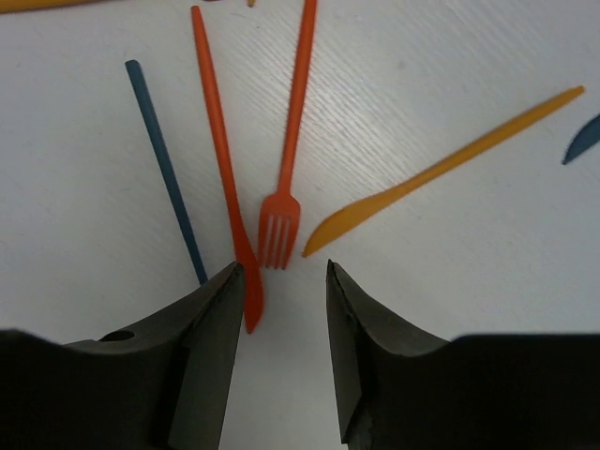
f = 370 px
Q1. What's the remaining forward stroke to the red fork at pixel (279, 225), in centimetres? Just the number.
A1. 5

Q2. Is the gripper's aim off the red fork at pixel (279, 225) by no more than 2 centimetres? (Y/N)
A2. N

